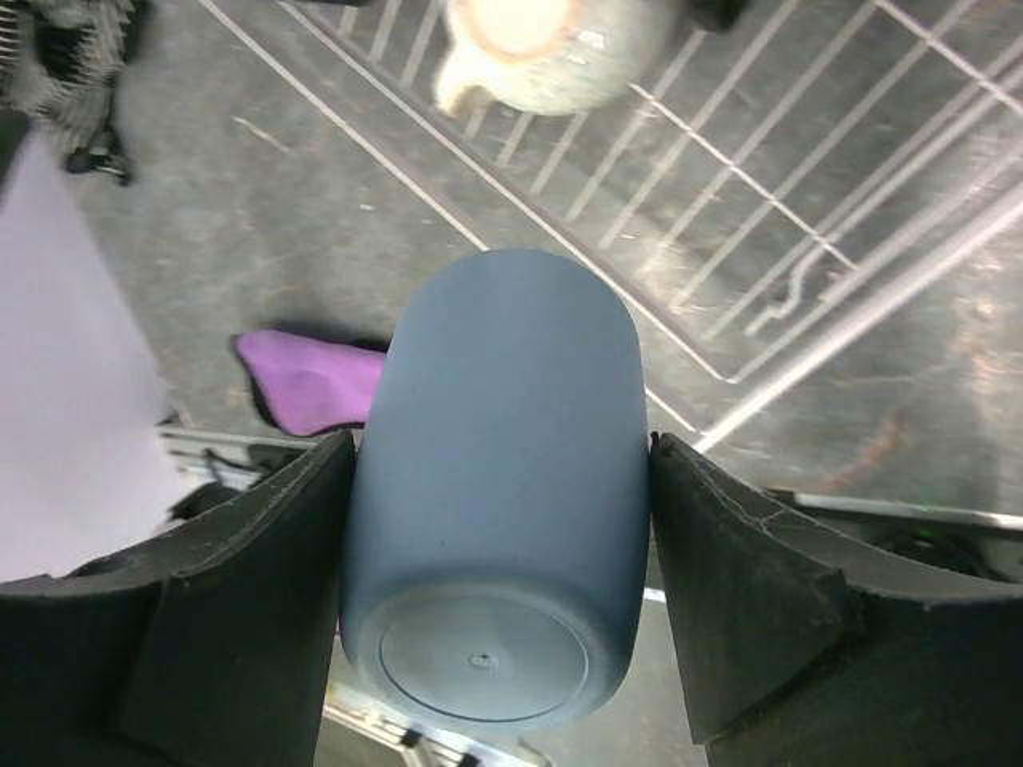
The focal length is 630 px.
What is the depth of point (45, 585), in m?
0.066
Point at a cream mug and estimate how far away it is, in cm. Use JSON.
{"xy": [541, 56], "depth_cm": 24.5}
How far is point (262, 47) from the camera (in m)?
0.478
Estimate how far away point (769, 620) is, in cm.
8.4
